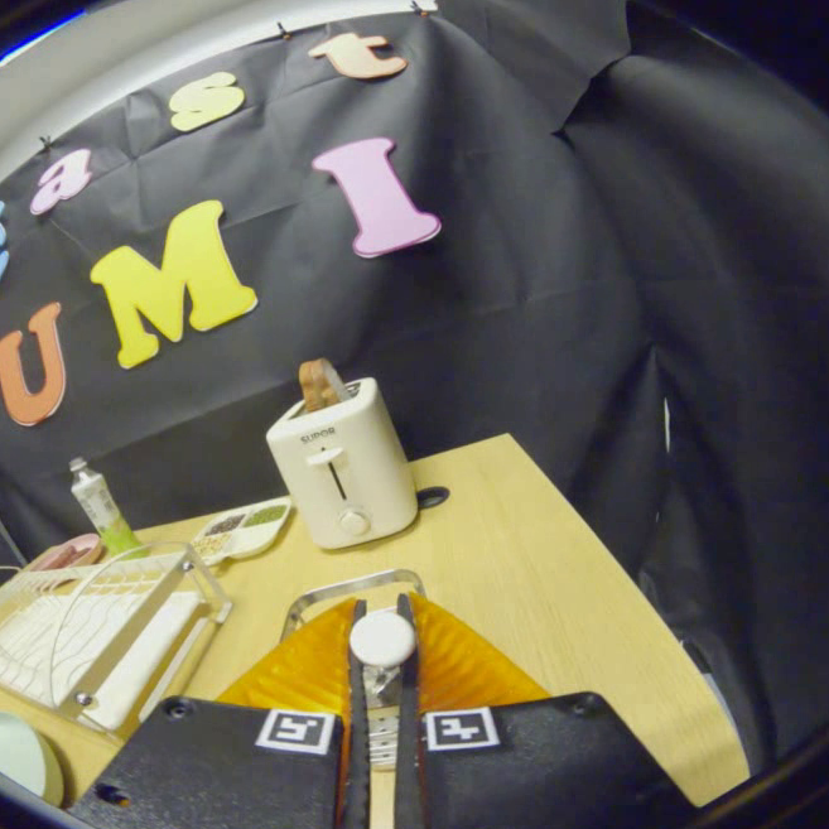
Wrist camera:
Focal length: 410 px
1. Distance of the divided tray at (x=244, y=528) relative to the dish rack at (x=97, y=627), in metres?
0.274
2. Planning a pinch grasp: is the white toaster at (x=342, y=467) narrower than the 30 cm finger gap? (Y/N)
Y
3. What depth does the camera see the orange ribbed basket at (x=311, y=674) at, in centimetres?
9.2
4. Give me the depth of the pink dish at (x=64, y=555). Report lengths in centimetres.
58.0
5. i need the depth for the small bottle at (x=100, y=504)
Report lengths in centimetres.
52.5
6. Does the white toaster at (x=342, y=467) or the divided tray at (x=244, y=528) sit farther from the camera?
divided tray
